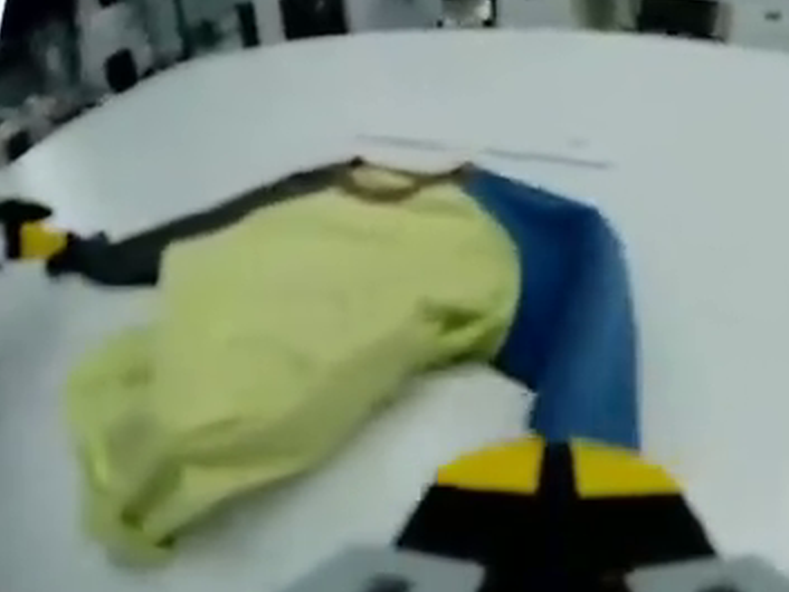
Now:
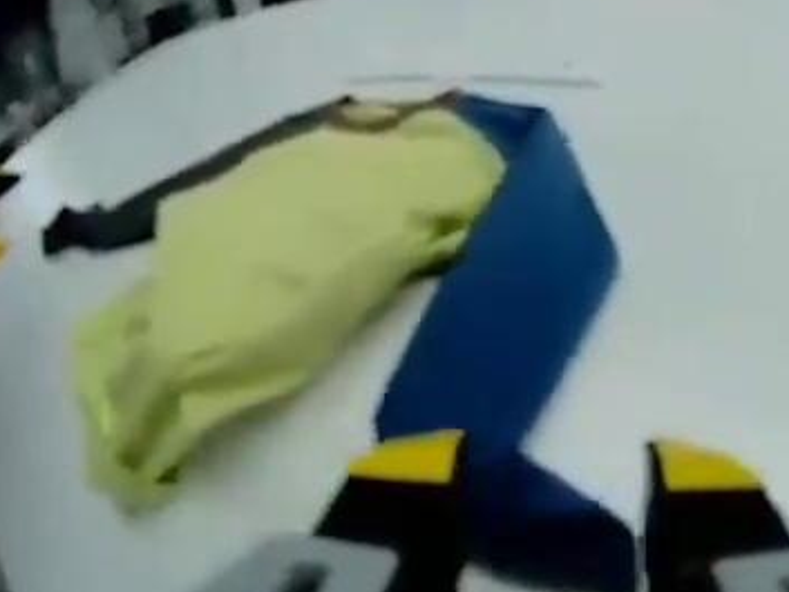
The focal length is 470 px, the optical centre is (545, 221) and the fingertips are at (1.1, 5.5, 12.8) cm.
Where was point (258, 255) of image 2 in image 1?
[262, 327]
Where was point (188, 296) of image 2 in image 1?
[190, 359]
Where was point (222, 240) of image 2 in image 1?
[225, 303]
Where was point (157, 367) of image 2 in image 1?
[159, 434]
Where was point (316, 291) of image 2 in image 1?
[321, 377]
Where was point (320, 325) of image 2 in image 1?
[324, 412]
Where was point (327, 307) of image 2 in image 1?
[332, 394]
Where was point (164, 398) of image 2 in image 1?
[165, 466]
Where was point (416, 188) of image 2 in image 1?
[427, 274]
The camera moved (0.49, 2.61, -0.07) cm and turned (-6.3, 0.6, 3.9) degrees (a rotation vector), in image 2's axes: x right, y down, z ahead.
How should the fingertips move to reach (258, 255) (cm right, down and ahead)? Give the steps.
In image 1: (262, 327)
Lens distortion: too large to triangulate
Depth by eye ~ 23.5 cm
Right of the camera ~ -16.6 cm
Down from the camera ~ 2.0 cm
From the fingertips = (right, down, depth) - fingertips = (-16.6, 2.0, 23.5) - (1.1, 5.5, 12.8) = (-17.7, -3.5, 10.7) cm
Would the fingertips close on that exact spot? no
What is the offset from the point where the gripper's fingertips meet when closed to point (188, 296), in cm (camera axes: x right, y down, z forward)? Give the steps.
In image 1: (190, 359)
Lens distortion: too large to triangulate
Depth by eye ~ 19.5 cm
Right of the camera ~ -19.0 cm
Down from the camera ~ 3.9 cm
From the fingertips = (right, down, depth) - fingertips = (-19.0, 3.9, 19.5) - (1.1, 5.5, 12.8) = (-20.1, -1.6, 6.7) cm
Would the fingertips close on that exact spot? no
